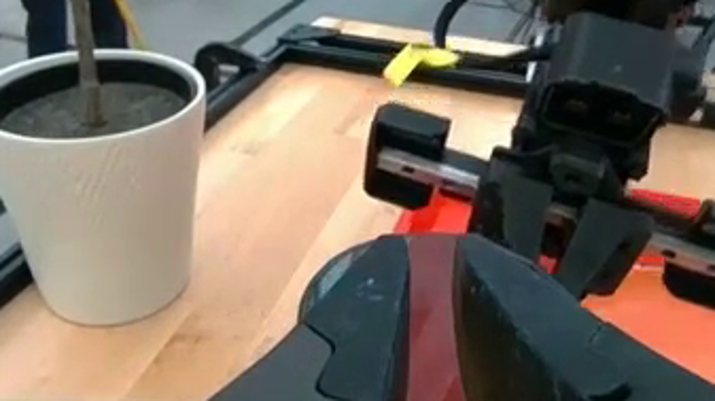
1. Find out if pixel (368, 102) is farther than 30 cm from the camera
(yes/no)
yes
2. Can you tell how far pixel (569, 219) is from the camera (centimeters)? Digits only.
30.3
3. Order the white plant pot at (92, 185) and pixel (368, 230) by distance to the camera: which is closest?
white plant pot at (92, 185)
4. Can you see whether pixel (54, 387) or pixel (503, 56) is farther from the camera?
pixel (503, 56)
5. Between pixel (404, 9) and the white plant pot at (92, 185), what's the distance (centimeters)? Digits only.
354.8
6. So how far away from us is pixel (482, 128) in this picture (centimeters)? Digits only.
69.1
7. If I'm looking through this camera, how far away is pixel (404, 9) (centimeters)? Digits only.
373.1
